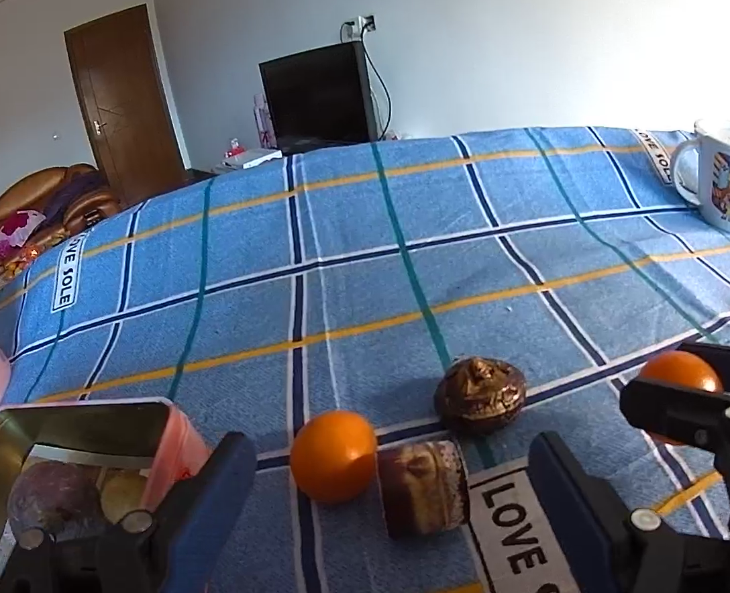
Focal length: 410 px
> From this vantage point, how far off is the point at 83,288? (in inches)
12.4 inches
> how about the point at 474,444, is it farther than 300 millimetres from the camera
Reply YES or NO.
NO
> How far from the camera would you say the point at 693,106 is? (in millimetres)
730 millimetres
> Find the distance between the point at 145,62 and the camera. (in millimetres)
3263 millimetres
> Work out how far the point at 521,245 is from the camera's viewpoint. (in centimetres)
29.6 centimetres
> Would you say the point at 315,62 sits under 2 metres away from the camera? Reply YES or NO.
YES
